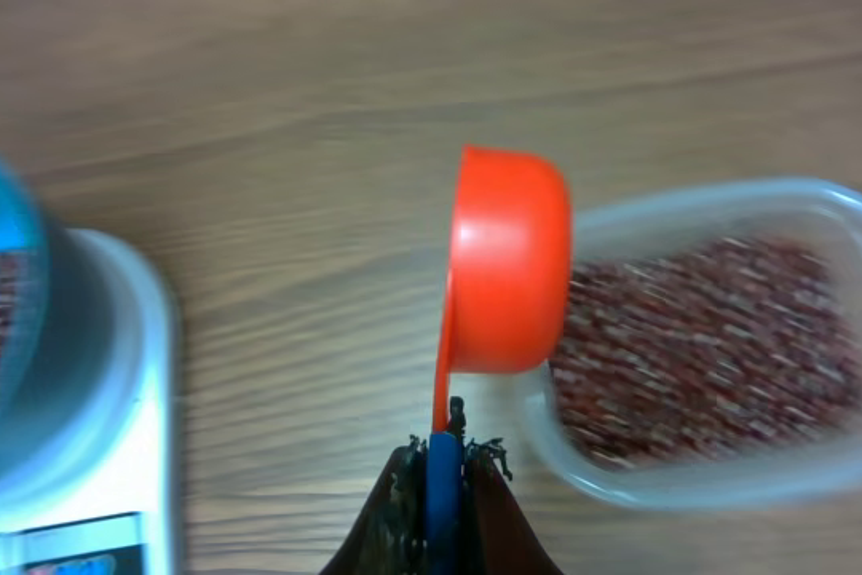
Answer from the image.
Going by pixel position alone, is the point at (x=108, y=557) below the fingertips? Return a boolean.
true

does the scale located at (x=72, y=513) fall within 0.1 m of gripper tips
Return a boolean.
false

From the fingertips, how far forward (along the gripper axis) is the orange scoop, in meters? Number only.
0.028

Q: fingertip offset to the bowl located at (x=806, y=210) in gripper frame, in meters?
0.147 right, 0.010 up, 0.140 forward

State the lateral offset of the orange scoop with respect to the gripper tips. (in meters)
0.011 right

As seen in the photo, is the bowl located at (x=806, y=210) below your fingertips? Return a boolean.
false

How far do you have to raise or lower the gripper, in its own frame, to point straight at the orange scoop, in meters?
0.030 up

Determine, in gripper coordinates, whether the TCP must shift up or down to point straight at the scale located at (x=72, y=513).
down

